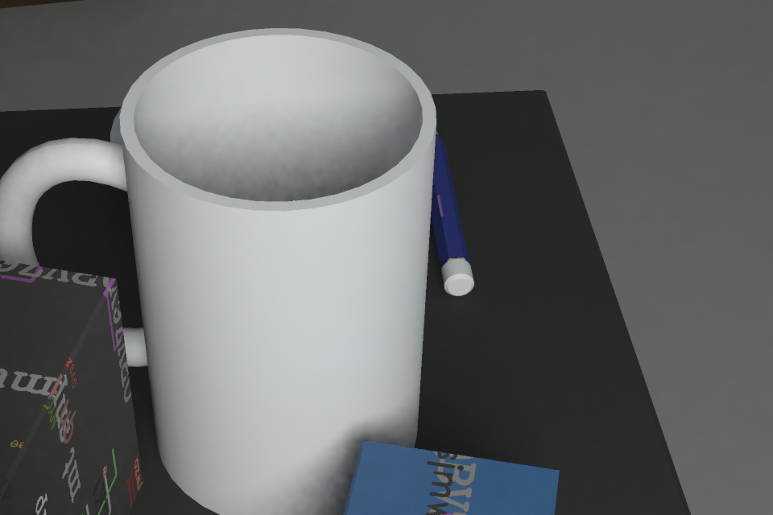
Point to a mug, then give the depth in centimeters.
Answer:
(266, 283), 29.9 centimeters

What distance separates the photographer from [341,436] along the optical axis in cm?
33.5

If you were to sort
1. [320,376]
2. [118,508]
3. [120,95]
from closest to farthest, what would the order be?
[320,376] < [118,508] < [120,95]

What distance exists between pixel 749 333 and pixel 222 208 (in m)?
1.435

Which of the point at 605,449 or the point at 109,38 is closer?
the point at 605,449

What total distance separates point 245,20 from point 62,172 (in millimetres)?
1845

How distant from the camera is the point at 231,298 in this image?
303 mm

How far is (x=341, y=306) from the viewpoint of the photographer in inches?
12.10

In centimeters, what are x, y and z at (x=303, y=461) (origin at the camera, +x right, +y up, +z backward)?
(-2.0, -4.8, -33.6)

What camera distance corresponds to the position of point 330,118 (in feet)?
1.146

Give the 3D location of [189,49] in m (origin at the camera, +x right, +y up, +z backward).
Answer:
(-0.046, 0.048, -0.330)

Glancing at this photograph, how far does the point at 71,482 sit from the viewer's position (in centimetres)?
30.6

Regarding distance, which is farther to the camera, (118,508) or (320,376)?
(118,508)

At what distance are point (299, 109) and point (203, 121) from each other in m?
0.024

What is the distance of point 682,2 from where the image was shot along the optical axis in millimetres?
2206

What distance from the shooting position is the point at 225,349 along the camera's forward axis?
0.314 metres

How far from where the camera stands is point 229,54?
33.6cm

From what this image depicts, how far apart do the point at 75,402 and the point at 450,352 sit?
13.0 cm
